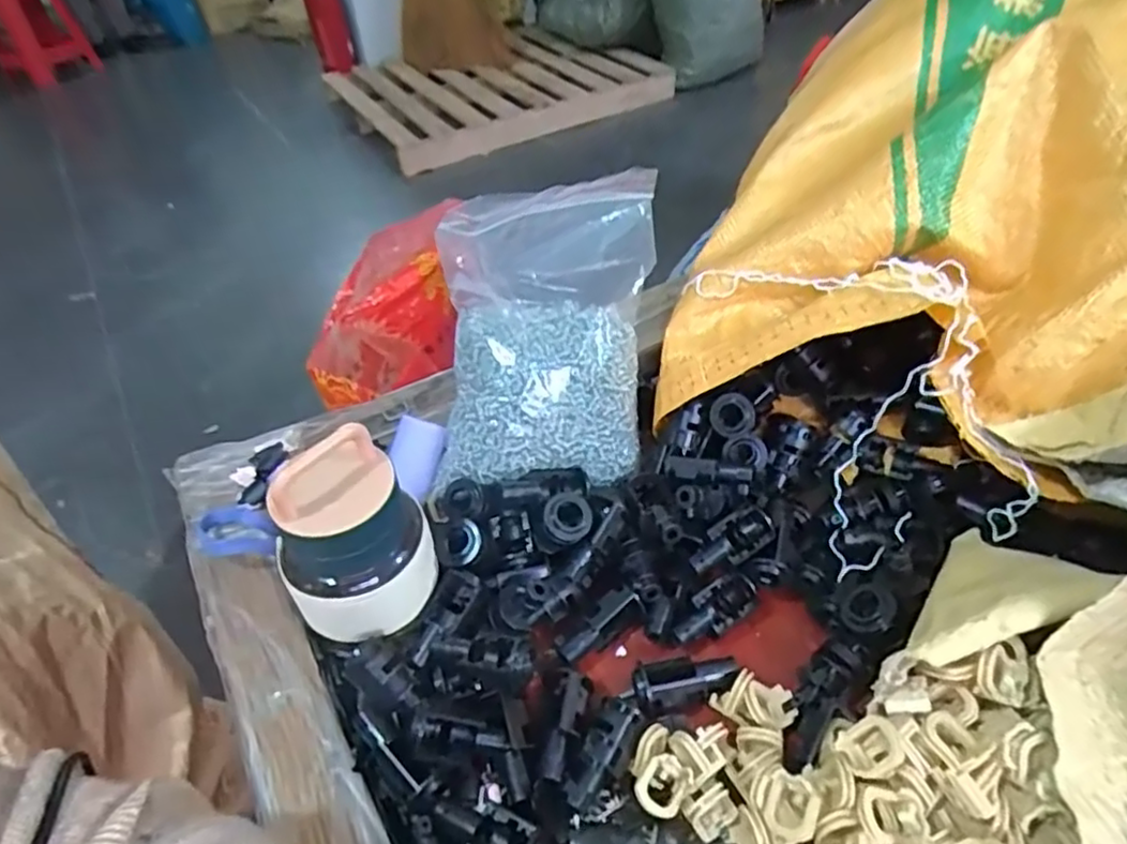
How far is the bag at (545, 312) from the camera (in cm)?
42.5
